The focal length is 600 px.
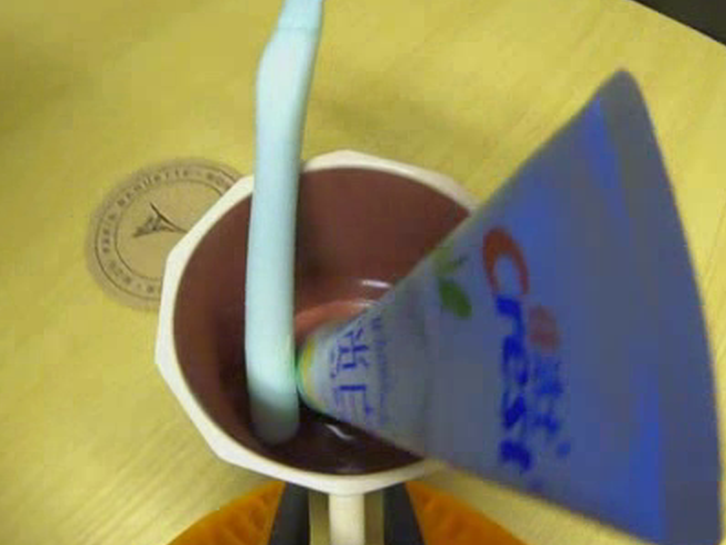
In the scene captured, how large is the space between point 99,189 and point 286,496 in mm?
225

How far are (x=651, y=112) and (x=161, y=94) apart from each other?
11.37 inches

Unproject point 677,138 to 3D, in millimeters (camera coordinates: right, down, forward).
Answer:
(177, -81, 289)

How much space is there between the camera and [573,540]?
7.59 inches

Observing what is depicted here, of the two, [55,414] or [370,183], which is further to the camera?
[55,414]

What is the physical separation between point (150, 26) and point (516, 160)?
10.61 inches

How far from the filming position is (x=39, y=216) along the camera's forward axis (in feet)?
0.910

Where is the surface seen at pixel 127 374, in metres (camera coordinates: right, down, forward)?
(-0.100, 0.051, 0.234)

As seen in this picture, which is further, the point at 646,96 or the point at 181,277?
the point at 646,96

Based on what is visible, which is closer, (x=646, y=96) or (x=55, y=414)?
(x=55, y=414)

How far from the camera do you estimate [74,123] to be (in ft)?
1.021

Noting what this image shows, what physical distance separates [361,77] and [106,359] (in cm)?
21.8

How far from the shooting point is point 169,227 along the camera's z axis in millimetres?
271

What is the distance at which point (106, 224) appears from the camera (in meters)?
0.274

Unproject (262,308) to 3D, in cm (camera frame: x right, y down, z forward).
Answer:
(-2.0, 0.8, 11.6)

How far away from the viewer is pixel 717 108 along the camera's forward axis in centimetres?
30.0

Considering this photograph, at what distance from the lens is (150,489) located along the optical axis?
0.209 meters

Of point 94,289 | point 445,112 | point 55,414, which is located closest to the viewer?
point 55,414

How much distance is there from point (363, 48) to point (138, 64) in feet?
0.477

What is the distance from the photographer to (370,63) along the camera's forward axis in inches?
12.75

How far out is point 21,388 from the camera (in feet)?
0.754

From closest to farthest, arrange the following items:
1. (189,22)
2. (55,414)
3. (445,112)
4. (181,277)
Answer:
(181,277)
(55,414)
(445,112)
(189,22)

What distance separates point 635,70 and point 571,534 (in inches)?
11.62
